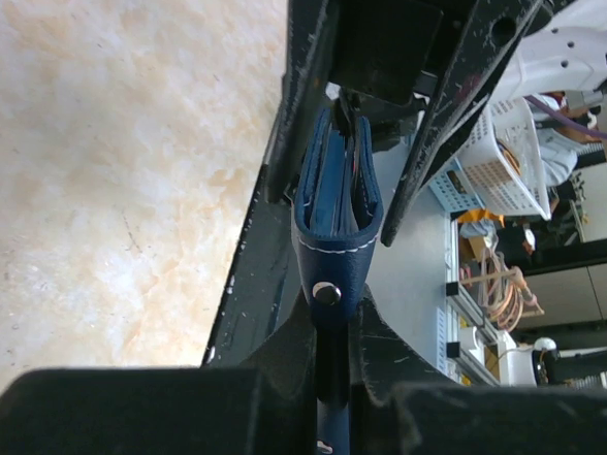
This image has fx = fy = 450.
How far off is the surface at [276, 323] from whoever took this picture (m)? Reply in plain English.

The distance between the lens and the surface at [276, 323] is 0.436 meters.

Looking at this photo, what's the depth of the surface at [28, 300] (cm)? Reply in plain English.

From the lens, the surface at [28, 300] is about 26.8 centimeters away.

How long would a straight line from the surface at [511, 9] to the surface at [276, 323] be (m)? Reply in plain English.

Measured in 3D, the distance from the surface at [511, 9] to the surface at [276, 323] is 0.350 meters.

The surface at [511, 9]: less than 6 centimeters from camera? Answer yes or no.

no

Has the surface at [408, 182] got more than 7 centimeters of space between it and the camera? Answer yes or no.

yes

